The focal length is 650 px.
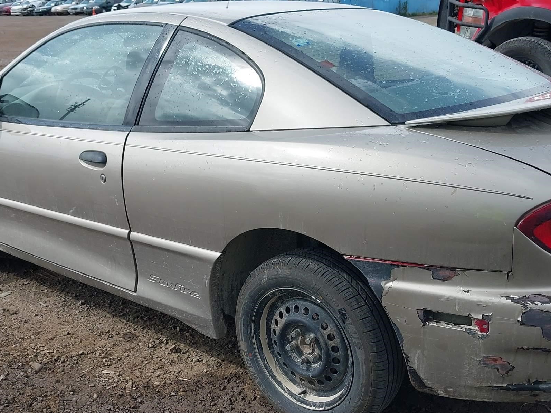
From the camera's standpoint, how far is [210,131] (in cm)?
259

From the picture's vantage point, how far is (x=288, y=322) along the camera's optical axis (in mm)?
2456

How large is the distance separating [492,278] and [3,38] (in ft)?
92.1

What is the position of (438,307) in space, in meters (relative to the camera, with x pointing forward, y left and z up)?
(2.00, -0.51, -0.31)

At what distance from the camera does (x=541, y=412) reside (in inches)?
99.1

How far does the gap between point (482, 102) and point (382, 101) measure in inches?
17.0

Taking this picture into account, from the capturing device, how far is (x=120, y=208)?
2.82 metres

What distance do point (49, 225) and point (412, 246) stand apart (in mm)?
1952

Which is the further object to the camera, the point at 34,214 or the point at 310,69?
the point at 34,214

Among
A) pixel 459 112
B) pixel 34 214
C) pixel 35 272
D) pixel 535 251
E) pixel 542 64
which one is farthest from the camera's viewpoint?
pixel 542 64

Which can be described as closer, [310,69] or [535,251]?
[535,251]

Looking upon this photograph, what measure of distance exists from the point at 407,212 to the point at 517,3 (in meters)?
6.18

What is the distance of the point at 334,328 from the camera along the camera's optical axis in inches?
90.5

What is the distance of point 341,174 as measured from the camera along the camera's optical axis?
6.99 ft

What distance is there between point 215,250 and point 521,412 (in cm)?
136

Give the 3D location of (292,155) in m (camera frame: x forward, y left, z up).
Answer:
(2.27, -0.06, 0.18)

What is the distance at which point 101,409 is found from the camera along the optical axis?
107 inches

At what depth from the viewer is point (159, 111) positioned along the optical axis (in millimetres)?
2782

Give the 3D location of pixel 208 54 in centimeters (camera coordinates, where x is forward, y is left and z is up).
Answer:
(271, 27, 63)

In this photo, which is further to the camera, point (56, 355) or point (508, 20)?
point (508, 20)

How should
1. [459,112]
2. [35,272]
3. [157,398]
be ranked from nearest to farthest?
1. [459,112]
2. [157,398]
3. [35,272]

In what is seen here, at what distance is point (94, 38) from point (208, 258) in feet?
4.55

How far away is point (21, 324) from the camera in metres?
3.48
